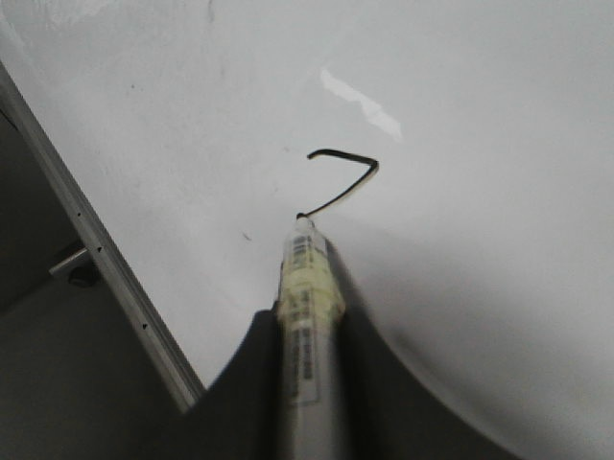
point-to-point distance the point at [464, 438]–the marker near [307, 316] (centimetres): 4.2
d_depth(the stroke near [372, 167], the marker near [307, 316]) (centimetres): 5.9
deeper object, the point at [436, 332] vs the point at [283, 217]: point at [283, 217]
the stroke near [372, 167] to the point at [256, 257] dist (centimetres): 6.6
